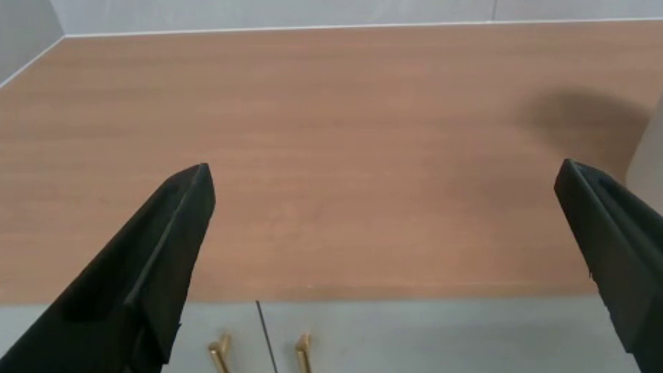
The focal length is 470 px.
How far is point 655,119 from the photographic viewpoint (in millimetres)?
409

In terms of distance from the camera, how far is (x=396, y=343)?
42.7 cm

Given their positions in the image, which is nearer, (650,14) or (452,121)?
(452,121)

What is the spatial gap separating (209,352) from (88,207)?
190 mm

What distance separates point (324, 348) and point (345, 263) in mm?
101

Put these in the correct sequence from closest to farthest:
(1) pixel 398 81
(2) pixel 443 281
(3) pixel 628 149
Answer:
(2) pixel 443 281, (3) pixel 628 149, (1) pixel 398 81

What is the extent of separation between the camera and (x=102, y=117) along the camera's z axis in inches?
24.10

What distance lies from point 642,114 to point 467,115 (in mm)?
222

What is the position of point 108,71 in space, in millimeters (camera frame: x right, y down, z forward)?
(-342, -177, 728)

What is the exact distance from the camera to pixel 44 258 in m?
0.413

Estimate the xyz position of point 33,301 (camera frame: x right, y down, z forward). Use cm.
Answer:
(-23.9, 9.3, 37.6)

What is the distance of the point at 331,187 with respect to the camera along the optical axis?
0.470m

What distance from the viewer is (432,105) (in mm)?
602

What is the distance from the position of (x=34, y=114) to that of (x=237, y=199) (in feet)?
1.181

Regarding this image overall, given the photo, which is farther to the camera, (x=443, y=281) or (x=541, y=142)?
(x=541, y=142)

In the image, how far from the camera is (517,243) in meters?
0.395

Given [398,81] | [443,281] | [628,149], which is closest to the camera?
[443,281]

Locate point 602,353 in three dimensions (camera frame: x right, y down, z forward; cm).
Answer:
(27.5, 17.0, 44.4)

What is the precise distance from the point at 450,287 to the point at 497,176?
0.537ft

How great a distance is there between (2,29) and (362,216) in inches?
25.96

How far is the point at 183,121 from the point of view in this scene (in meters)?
0.593

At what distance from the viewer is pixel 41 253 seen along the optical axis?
0.418m

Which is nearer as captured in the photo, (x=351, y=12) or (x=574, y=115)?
(x=574, y=115)
